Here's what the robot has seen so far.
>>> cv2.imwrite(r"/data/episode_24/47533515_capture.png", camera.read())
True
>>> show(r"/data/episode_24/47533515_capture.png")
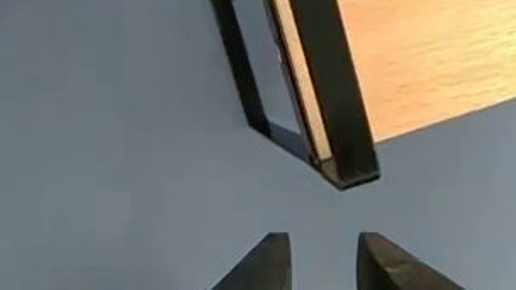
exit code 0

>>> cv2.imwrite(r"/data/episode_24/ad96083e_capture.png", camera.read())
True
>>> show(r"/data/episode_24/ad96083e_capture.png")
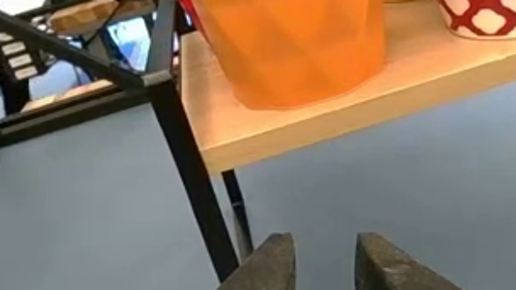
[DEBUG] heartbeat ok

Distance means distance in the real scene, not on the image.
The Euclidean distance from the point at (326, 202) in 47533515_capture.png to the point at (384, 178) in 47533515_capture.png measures 1.5 in.
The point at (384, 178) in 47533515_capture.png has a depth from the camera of 12.7 in.
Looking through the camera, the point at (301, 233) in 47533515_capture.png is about 12.6 in away.
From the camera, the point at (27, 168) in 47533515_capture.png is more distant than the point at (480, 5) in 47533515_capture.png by 5.3 in.
